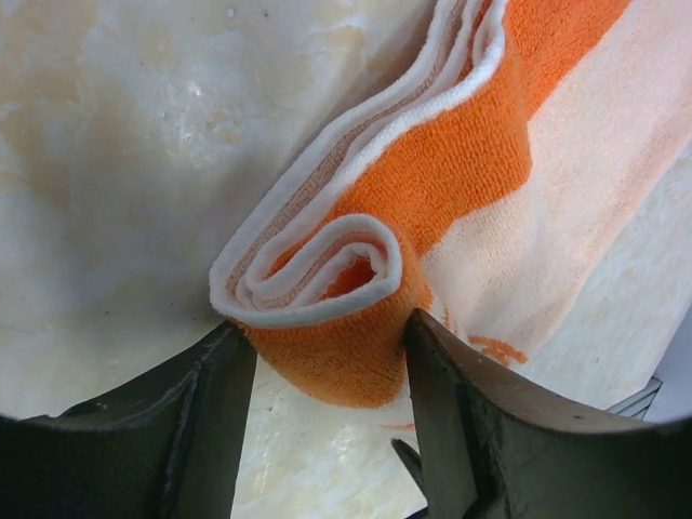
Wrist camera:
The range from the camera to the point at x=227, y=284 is 14 centimetres.
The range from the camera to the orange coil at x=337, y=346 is 14 centimetres.
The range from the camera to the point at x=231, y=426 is 11 centimetres.
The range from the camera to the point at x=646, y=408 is 71 centimetres.
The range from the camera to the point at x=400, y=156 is 14 centimetres.
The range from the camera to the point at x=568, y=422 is 7 centimetres.
